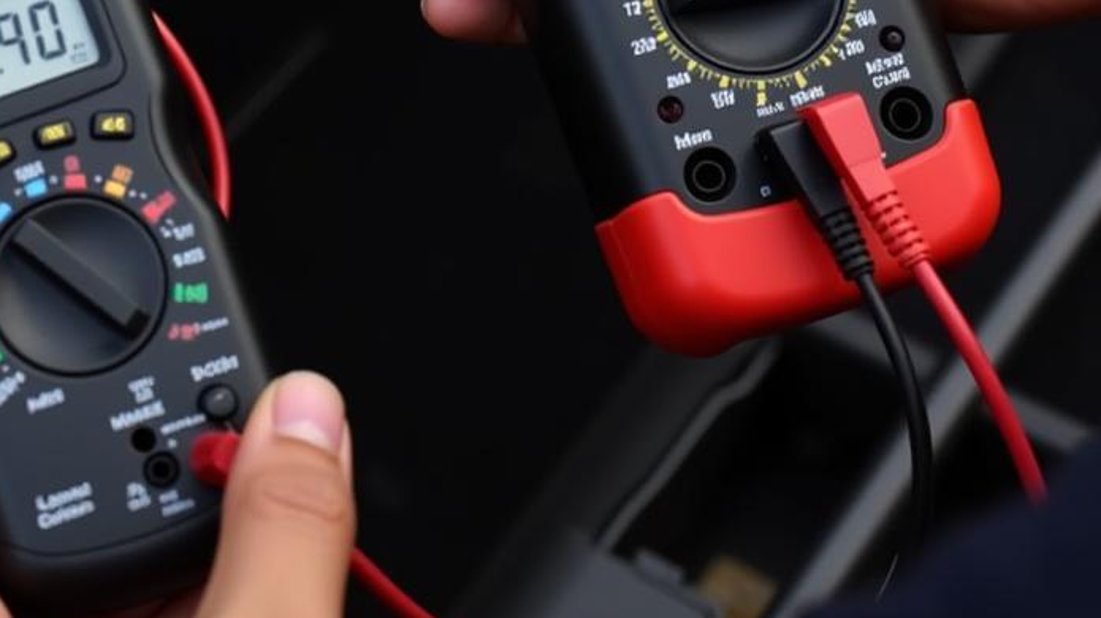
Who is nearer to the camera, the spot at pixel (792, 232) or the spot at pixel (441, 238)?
spot at pixel (792, 232)
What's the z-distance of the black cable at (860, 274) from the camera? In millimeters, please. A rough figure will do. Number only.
779
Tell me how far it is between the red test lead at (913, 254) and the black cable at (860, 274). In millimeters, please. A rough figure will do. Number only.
12
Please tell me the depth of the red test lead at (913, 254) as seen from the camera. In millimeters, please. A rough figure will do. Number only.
780
